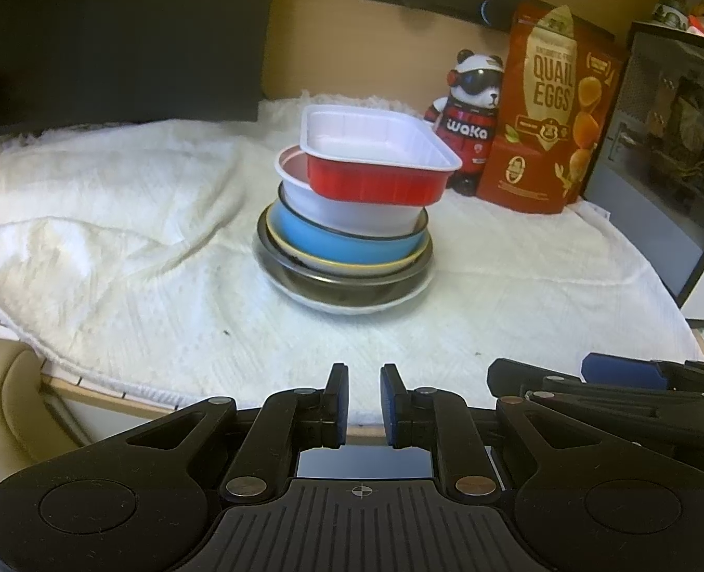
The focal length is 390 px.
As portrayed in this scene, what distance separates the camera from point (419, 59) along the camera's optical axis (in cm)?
59.8

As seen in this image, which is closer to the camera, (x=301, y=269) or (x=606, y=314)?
(x=301, y=269)

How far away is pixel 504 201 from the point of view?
62.5 centimetres

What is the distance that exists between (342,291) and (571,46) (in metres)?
0.55

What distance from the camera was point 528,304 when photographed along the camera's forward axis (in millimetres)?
416

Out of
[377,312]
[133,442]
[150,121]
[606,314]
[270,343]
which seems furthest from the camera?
[150,121]

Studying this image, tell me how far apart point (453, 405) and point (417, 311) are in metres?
0.29

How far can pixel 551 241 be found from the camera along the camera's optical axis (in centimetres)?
56.1

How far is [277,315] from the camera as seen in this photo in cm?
34.3

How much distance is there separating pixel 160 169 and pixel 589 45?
0.69 meters

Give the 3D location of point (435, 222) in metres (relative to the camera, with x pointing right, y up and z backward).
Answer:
(0.117, 0.089, -0.537)

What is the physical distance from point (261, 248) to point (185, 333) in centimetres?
10.4

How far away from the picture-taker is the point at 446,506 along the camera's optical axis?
56mm

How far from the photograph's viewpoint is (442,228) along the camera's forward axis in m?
0.53

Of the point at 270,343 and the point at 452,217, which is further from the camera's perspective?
the point at 452,217

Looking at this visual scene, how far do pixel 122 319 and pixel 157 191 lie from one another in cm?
19.0

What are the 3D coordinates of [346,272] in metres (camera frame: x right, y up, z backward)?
(-0.005, 0.012, -0.326)

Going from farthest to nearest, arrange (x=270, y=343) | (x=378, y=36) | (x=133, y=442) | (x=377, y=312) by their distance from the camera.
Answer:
1. (x=378, y=36)
2. (x=377, y=312)
3. (x=270, y=343)
4. (x=133, y=442)

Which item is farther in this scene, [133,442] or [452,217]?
[452,217]

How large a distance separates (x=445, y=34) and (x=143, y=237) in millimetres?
584

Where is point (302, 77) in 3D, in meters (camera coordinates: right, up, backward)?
(-0.090, 0.368, -0.617)

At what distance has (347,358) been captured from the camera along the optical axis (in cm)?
31.9

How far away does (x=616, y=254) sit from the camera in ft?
1.79
